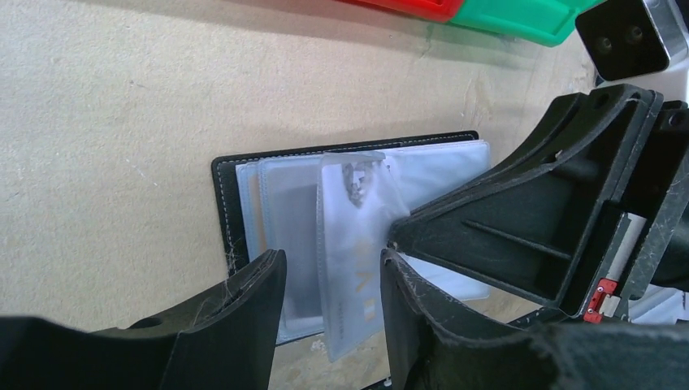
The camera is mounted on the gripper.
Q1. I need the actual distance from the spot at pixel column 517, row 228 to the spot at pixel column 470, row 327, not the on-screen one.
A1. Roughly 4.3 in.

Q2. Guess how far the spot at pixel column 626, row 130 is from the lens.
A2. Roughly 5.6 in.

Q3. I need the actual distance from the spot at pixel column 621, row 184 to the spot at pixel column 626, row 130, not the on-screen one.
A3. Roughly 0.9 in.

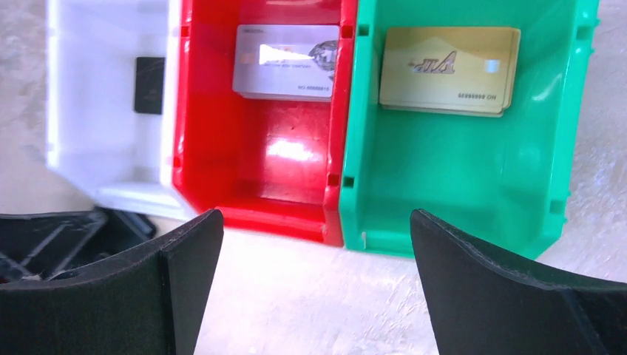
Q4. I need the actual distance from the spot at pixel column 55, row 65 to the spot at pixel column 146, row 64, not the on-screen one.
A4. Roughly 3.1 in.

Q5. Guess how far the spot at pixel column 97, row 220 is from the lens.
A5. Roughly 12.1 in.

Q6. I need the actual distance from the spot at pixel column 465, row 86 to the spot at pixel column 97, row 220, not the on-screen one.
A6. Roughly 13.6 in.

